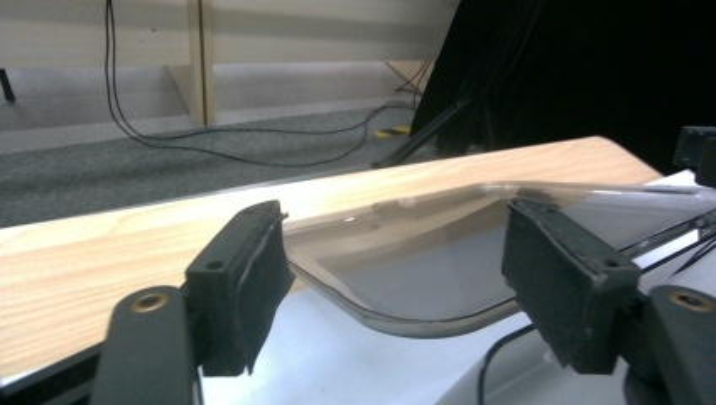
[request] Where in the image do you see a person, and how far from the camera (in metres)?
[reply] I don't see the person anywhere in the frame.
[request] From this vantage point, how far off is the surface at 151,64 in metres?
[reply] 1.090 m.
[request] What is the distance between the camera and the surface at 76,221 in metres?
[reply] 0.214 m.
